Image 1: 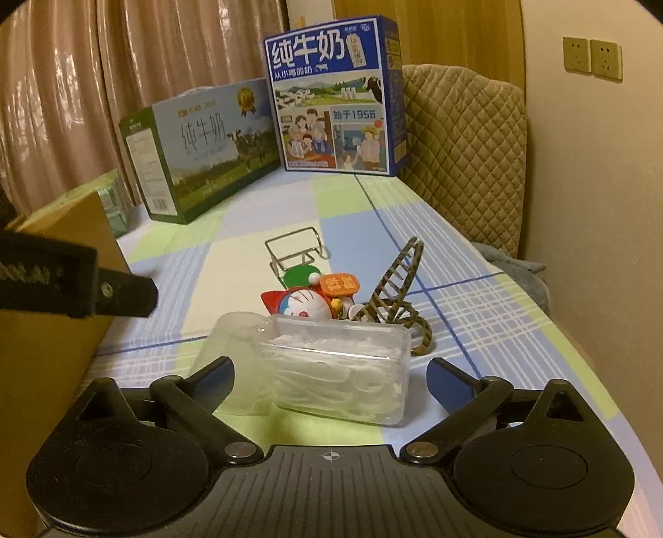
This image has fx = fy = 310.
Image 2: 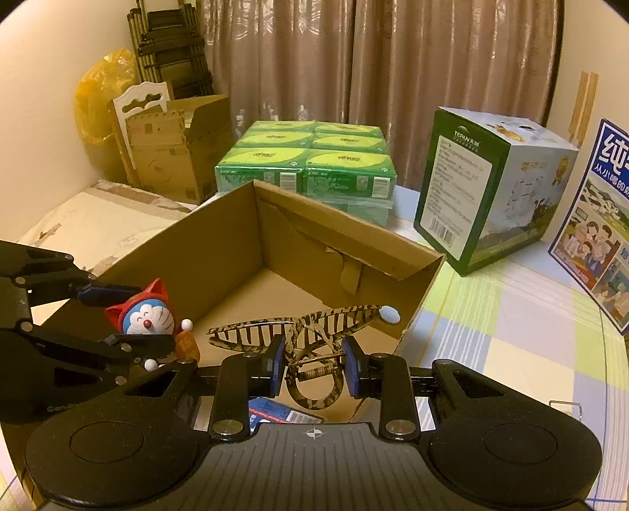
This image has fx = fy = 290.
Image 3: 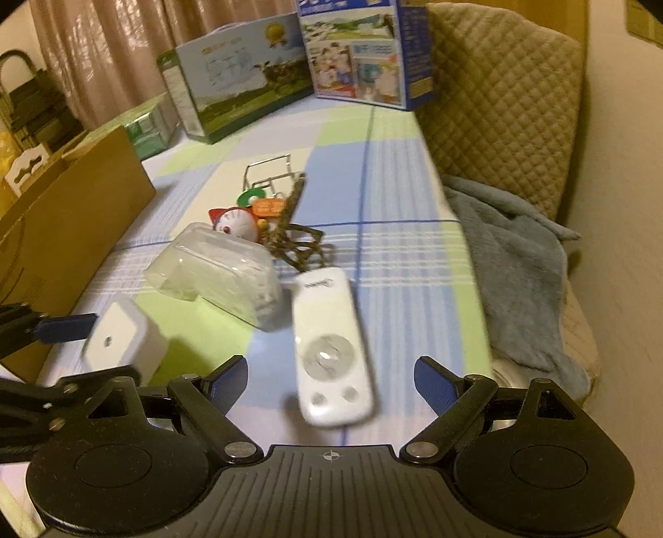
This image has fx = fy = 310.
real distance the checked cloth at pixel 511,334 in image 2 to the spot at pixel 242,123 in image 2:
172.3 centimetres
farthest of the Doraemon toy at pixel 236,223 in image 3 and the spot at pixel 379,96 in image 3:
The spot at pixel 379,96 in image 3
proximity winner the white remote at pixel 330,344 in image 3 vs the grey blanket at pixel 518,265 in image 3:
The white remote
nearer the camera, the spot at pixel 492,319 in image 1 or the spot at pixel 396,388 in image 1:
The spot at pixel 396,388 in image 1
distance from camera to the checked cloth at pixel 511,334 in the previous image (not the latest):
30.9 centimetres
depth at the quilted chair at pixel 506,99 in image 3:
47.0 centimetres
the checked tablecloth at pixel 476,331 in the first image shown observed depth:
22.0 centimetres
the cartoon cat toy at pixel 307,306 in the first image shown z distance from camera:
20.7 centimetres
